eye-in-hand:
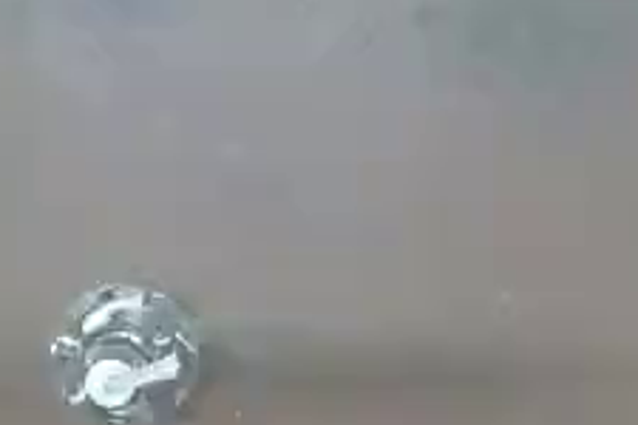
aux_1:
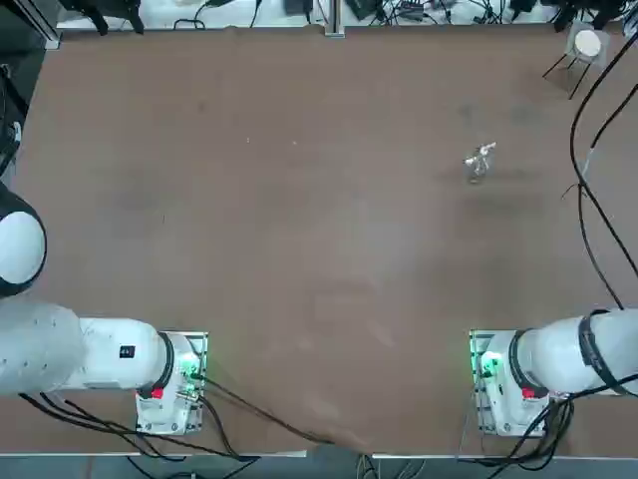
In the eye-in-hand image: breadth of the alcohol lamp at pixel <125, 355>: 8.1 cm.
